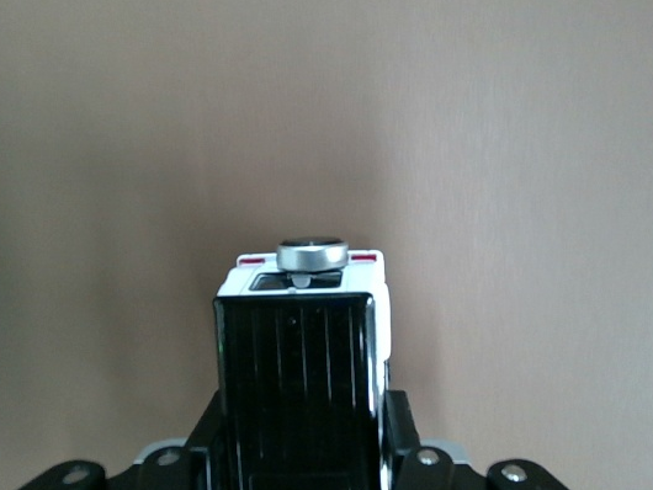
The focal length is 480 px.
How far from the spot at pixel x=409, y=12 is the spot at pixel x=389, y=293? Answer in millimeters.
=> 97 mm
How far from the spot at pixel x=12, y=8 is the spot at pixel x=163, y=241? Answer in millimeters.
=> 98 mm
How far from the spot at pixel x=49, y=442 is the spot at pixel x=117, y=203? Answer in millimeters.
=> 97 mm
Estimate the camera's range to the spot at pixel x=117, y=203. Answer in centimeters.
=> 17.5 cm
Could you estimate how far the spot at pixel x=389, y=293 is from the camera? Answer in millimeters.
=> 171 mm
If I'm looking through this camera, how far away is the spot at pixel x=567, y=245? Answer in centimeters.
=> 16.4 cm
